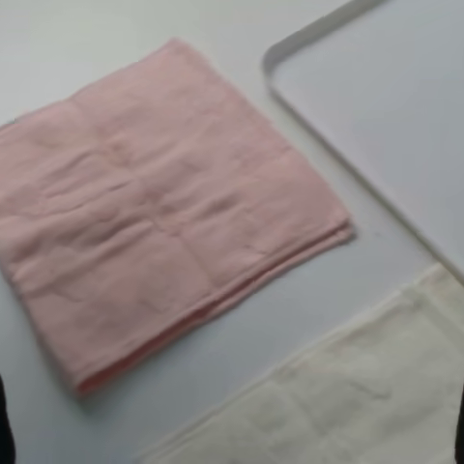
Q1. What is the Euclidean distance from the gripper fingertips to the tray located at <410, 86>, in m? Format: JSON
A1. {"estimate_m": 0.433}

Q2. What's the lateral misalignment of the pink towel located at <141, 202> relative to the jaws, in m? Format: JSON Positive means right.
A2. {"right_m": -0.060}

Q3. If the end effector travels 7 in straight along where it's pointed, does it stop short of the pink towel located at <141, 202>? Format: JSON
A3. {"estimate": true}

